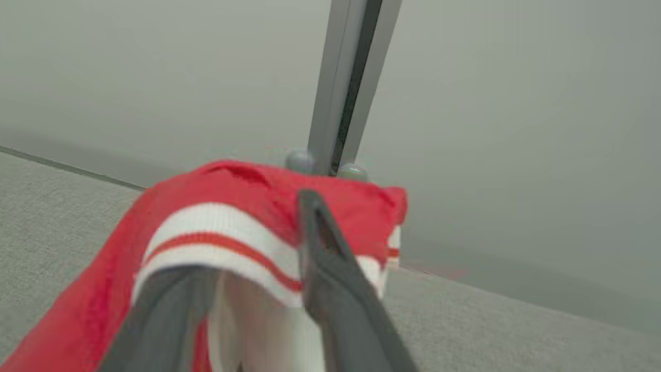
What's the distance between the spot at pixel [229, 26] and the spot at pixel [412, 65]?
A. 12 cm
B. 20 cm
B.
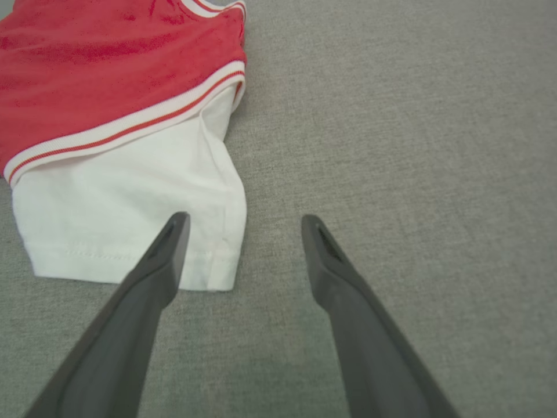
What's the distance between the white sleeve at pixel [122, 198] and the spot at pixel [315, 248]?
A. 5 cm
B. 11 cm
B.
